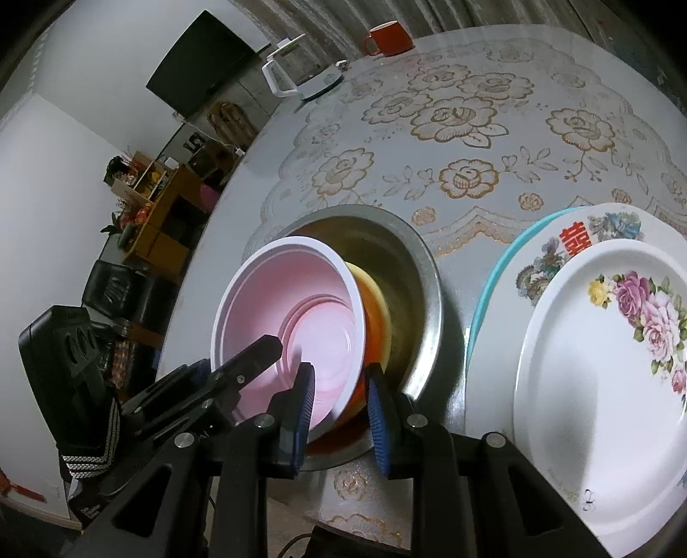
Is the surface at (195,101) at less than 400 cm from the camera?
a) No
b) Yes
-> b
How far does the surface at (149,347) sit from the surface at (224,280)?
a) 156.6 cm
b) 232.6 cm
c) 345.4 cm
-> b
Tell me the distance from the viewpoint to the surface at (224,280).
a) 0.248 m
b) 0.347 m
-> b
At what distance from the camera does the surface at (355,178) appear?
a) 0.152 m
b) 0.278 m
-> b
